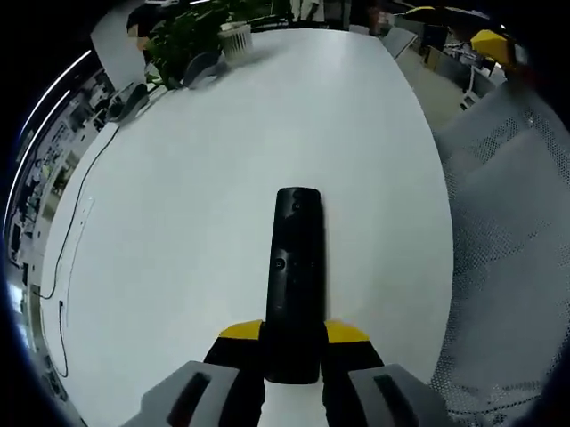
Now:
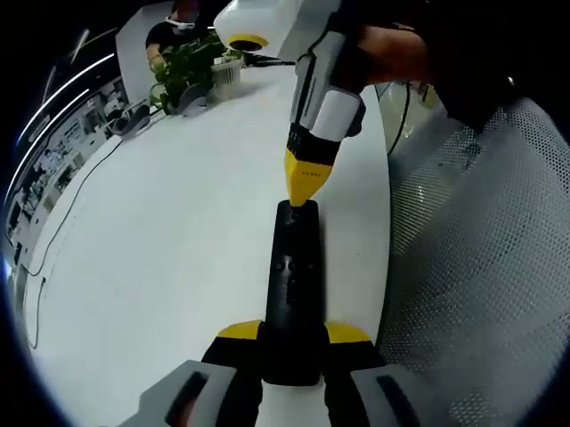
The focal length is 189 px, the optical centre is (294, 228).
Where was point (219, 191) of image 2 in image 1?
[278, 175]
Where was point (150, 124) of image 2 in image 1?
[150, 102]
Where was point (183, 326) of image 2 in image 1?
hidden
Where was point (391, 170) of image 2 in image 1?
[438, 152]
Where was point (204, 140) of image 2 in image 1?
[231, 113]
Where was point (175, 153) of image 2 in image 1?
[198, 130]
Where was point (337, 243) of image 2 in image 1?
[414, 231]
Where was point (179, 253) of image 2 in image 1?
[250, 257]
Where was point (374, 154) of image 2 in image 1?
[421, 133]
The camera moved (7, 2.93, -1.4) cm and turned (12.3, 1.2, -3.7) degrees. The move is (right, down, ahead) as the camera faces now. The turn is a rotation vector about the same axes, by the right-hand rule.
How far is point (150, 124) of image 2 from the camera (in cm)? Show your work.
Same point in image 1: (150, 102)
Lens distortion: too large to triangulate
Depth by eye: about 43.0 cm
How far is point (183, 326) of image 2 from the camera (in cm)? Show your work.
Same point in image 1: hidden, so can't triangulate
Depth by eye: about 12.1 cm
